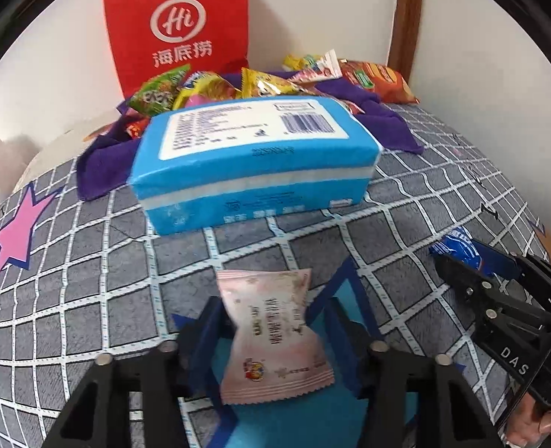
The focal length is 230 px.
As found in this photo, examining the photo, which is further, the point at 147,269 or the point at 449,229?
the point at 449,229

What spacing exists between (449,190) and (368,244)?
5.85 inches

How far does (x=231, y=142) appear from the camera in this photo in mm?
122

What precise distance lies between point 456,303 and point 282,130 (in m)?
0.165

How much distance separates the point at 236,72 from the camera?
0.337m

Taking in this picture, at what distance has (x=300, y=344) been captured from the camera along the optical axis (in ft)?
0.321

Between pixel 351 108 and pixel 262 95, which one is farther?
pixel 351 108

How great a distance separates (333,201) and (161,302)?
0.135 metres

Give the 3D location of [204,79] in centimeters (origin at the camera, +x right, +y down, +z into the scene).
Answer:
(-7.5, -15.7, 20.4)

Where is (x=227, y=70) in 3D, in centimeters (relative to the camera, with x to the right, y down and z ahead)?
(-8.1, -26.9, 32.7)

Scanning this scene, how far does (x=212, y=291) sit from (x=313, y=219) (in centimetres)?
8.4

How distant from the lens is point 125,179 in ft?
0.607

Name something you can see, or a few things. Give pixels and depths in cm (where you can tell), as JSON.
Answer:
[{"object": "purple towel", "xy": [102, 164], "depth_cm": 16.8}, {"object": "blue tissue pack", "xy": [255, 160], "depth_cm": 12.3}, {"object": "red paper bag", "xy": [176, 34]}, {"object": "grey checked bedspread", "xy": [91, 268], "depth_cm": 12.7}, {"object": "orange chip bag", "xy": [377, 80], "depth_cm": 34.4}, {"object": "pink snack packet", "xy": [275, 335], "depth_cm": 9.9}]

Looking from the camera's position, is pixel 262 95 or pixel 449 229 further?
pixel 262 95

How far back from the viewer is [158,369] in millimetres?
57

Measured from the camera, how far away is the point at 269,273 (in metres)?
0.125

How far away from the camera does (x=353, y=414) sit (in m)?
0.079

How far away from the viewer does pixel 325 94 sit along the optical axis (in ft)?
0.927
